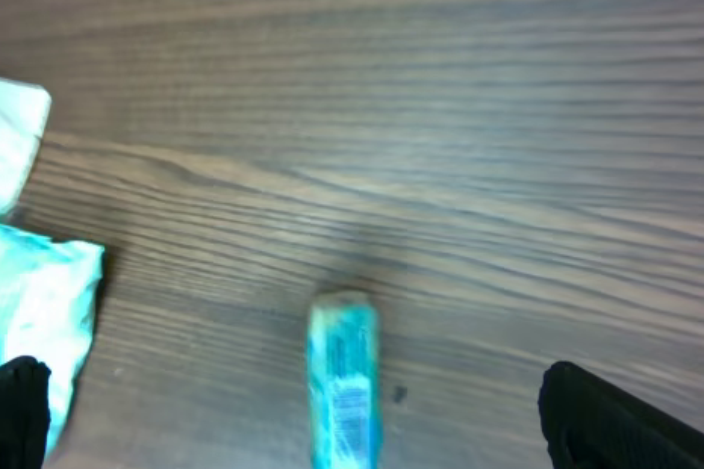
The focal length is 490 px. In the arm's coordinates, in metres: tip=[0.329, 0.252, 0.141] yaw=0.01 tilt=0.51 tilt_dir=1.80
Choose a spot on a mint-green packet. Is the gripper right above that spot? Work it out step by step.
Mint-green packet: pixel (342, 327)
Going straight down, the gripper lands at: (338, 313)
Gap right in the image: about 0.002 m
Gap up in the image: about -0.005 m
Image right, in the arm's axes = (cos(yaw), sin(yaw)) = (cos(0.01), sin(0.01)) = (1.000, 0.010)
Image up, in the arm's axes = (-sin(yaw), cos(yaw)) = (-0.010, 1.000)
Move = gap right * image right + gap up * image up = 0.002 * (1.000, 0.010) + (-0.005) * (-0.010, 1.000) = (0.002, -0.005) m
Target = tip + move = (0.329, 0.252) + (0.002, -0.005) = (0.331, 0.247) m
Distance to move = sqrt(0.002^2 + (-0.005)^2) = 0.005 m
Lined up (within 0.02 m)? 0.005 < 0.02, so yes
